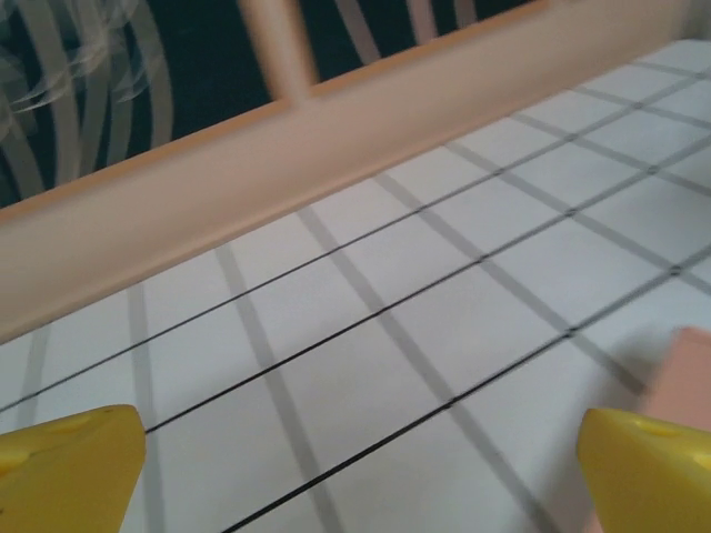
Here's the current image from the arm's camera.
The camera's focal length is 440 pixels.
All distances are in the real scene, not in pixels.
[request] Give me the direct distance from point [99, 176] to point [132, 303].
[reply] about 5.2 inches
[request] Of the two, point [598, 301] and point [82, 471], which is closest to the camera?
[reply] point [82, 471]
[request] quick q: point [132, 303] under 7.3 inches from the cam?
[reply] no
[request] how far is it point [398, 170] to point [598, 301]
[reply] about 10.9 inches
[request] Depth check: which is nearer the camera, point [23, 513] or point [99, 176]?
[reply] point [23, 513]
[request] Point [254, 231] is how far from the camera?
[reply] about 19.6 inches
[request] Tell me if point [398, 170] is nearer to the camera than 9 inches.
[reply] no
